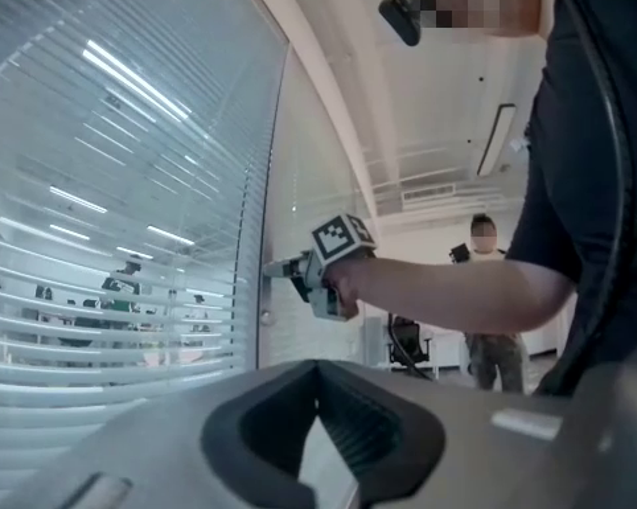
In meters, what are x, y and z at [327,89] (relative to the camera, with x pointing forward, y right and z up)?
(1.304, 0.089, 1.282)

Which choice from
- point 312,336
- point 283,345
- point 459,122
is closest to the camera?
point 283,345

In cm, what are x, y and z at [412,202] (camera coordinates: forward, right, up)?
(309.0, 154.7, 84.4)

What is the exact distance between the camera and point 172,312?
22.2cm

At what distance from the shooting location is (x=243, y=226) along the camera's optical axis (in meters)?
0.374

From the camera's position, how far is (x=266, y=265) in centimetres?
38.8

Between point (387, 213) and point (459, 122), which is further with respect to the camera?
point (387, 213)

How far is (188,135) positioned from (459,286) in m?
0.469

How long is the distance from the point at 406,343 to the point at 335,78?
334.8 cm

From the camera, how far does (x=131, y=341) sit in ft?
0.536

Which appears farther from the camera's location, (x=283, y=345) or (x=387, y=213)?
(x=387, y=213)

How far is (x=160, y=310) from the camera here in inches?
8.16

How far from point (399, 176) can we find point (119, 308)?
11.700ft

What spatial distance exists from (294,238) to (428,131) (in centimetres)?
279.9

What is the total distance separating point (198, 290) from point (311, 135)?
0.823m

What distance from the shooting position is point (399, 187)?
3234mm

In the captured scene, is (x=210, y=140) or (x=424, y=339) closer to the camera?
(x=210, y=140)

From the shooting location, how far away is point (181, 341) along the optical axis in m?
0.226

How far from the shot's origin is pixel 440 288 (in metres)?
0.240

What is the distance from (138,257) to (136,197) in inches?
3.06

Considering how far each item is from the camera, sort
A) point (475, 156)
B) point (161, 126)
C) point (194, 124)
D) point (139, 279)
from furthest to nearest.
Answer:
1. point (475, 156)
2. point (194, 124)
3. point (161, 126)
4. point (139, 279)

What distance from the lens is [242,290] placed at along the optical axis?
34.7cm

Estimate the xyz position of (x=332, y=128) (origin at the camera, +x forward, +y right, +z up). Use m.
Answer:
(1.235, 0.105, 0.852)
